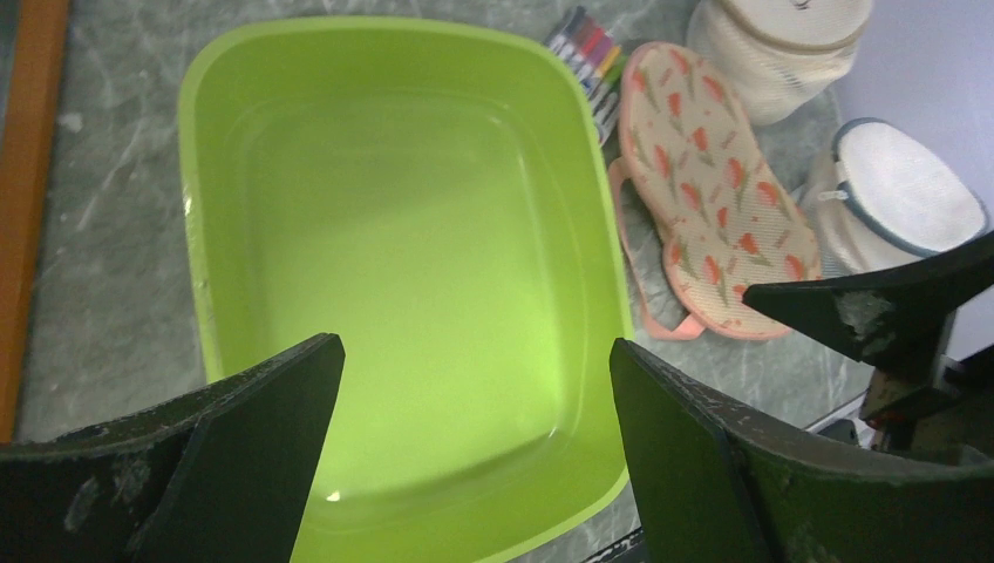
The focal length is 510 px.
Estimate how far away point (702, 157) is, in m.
0.482
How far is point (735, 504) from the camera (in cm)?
7.2
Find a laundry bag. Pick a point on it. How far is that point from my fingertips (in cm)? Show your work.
Where the fingertips would meet: pixel (474, 344), depth ≈ 14.9 cm
Laundry bag: pixel (862, 199), depth ≈ 47.0 cm
Forward = object depth - fingertip depth = 47.0 - 14.9 = 32.1 cm
Right of the fingertips ≈ 35.0 cm
Down from the fingertips ≈ -9.7 cm
Straight-line distance = √(forward² + right² + down²) = √(32.1² + 35.0² + (-9.7)²) = 48.5 cm
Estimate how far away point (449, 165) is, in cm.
41.6
